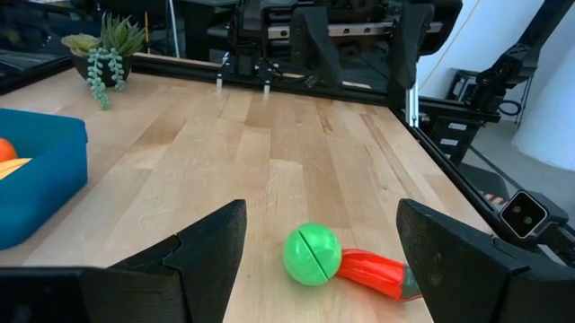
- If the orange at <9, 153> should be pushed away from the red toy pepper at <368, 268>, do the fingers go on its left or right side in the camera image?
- Right.
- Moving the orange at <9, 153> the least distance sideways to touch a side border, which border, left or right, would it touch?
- Left.
